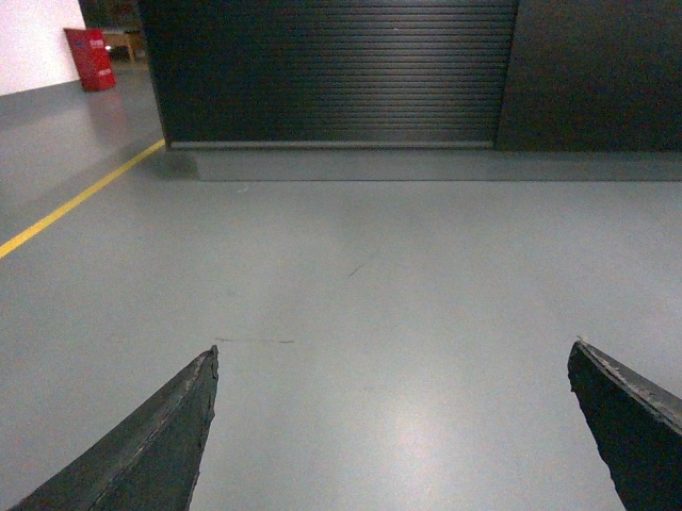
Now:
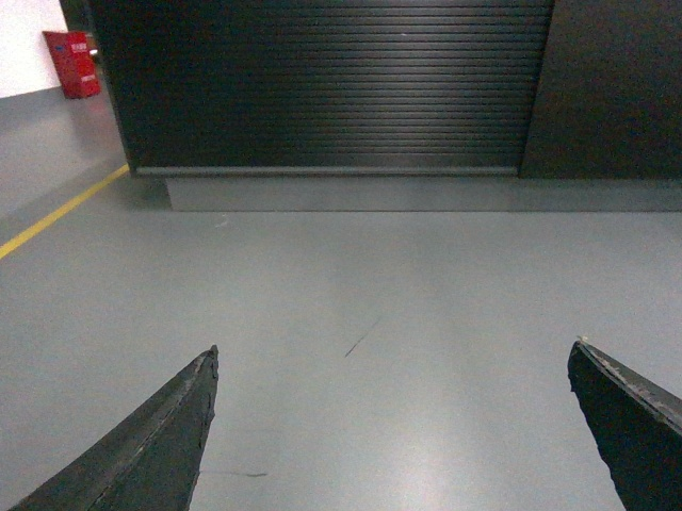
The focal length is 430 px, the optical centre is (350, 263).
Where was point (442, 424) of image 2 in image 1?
[430, 356]
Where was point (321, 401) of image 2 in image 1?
[328, 341]
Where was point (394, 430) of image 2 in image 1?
[390, 361]
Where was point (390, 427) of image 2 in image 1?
[387, 359]
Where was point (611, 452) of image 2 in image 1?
on the gripper
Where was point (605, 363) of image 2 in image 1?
on the gripper
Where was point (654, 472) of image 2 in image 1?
on the gripper
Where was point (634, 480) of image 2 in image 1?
on the gripper
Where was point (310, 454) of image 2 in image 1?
[320, 378]
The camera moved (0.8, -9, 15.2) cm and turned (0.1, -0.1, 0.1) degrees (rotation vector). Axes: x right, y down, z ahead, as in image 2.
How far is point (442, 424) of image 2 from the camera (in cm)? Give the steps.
Match in image 1: (430, 356)
Lens distortion: small
With the camera's turn undone = (430, 356) rotated by (-0.1, 0.1, -0.1) degrees = (431, 357)
Parallax in y = 357 - 424 = -67 px
Pixels from centre = 357 - 263 = 94 px
Depth = (focal length * move down - pixels from centre * move ahead) / parallax = (430 * (-9) - 94 * 15.2) / (-67) = (-3870 - 1428.8) / (-67) = -5298.8 / (-67) = 79.1 cm
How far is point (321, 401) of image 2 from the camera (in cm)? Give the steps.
Match in image 1: (328, 341)
Lens distortion: small
With the camera's turn undone = (328, 341) rotated by (-0.1, 0.1, -0.1) degrees = (329, 342)
Parallax in y = 342 - 401 = -59 px
Pixels from centre = 342 - 263 = 79 px
Depth = (focal length * move down - pixels from centre * move ahead) / parallax = (430 * (-9) - 79 * 15.2) / (-59) = (-3870 - 1200.8) / (-59) = -5070.8 / (-59) = 85.9 cm
